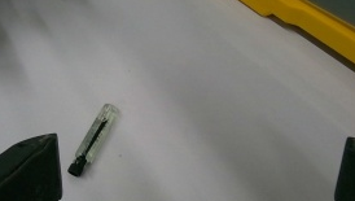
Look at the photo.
1. i need the depth for the spot at pixel x=320, y=70
No need to be exact.
215 mm
2. Give me the difference in range between the spot at pixel x=44, y=90 and the white table at pixel x=206, y=161, the first being farther. No need to be exact.
42 mm
3. Need depth of the vial at pixel x=95, y=138 from the camera. No need to be exact.
181 mm
